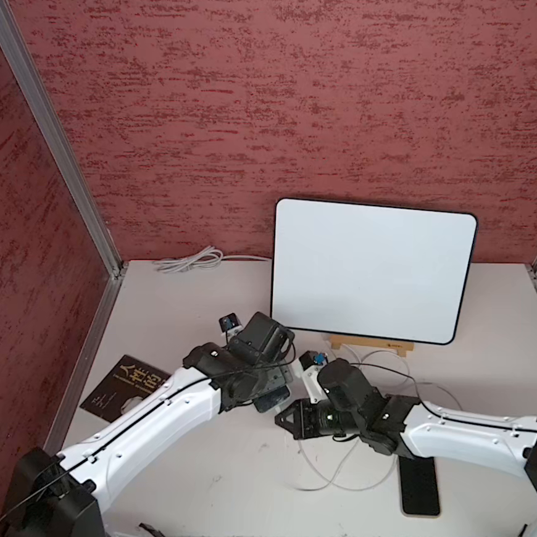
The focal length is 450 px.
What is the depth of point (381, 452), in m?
0.646
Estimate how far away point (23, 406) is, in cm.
87.7
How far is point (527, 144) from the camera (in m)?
0.996
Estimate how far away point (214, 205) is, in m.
1.120
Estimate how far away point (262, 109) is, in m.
0.926
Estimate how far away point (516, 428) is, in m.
0.509
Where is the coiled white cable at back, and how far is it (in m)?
(166, 265), 1.193 m
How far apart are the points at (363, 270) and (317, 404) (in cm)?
34.0
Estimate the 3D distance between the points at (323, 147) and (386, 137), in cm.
13.8
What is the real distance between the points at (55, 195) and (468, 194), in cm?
96.1
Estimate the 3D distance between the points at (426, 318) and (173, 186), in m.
0.668
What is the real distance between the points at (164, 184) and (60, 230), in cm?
25.5
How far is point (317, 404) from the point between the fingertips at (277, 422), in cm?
11.1
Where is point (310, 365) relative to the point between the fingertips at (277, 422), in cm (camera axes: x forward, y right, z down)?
-5.3, 6.0, -11.1
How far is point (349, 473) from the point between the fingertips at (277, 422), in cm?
18.7
